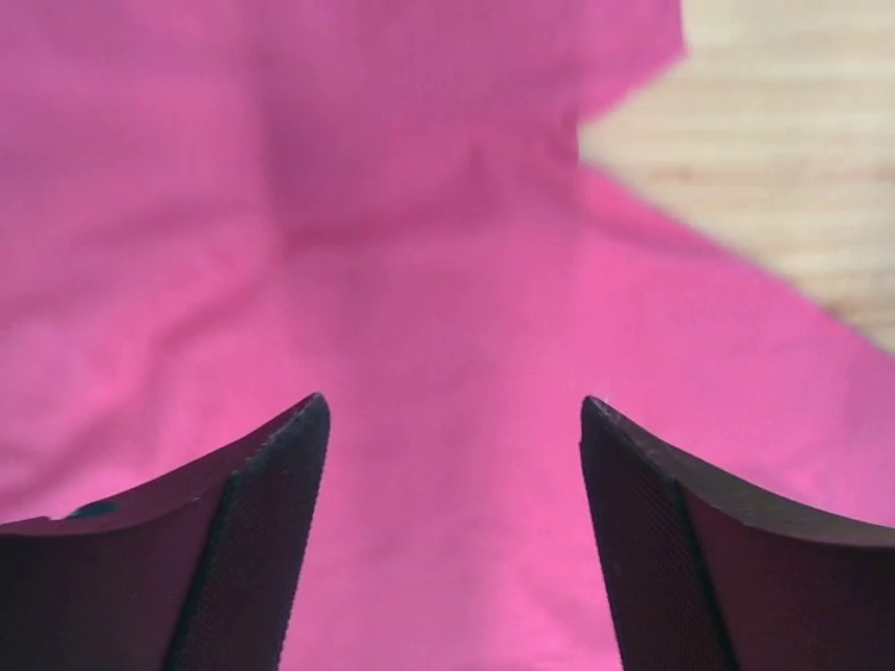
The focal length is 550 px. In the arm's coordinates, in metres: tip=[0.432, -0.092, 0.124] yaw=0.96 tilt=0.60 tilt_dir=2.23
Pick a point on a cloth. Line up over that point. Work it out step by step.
Cloth: at (271, 201)
Where the gripper would land: (406, 315)
Offset right in the picture ≈ -0.056 m
Offset up in the picture ≈ 0.052 m
Picture right, in the arm's axes = (cos(yaw), sin(yaw)) = (cos(0.96), sin(0.96)) = (0.574, 0.819)
Picture up, in the arm's axes = (-sin(yaw), cos(yaw)) = (-0.819, 0.574)
Move = offset right * picture right + offset up * picture up = -0.056 * (0.574, 0.819) + 0.052 * (-0.819, 0.574) = (-0.075, -0.016) m
Goal = tip + move = (0.432, -0.092) + (-0.075, -0.016) = (0.357, -0.108) m
Distance to move = sqrt((-0.075)^2 + (-0.016)^2) = 0.077 m
Already lined up (within 0.02 m)? 0.077 >= 0.02, so no
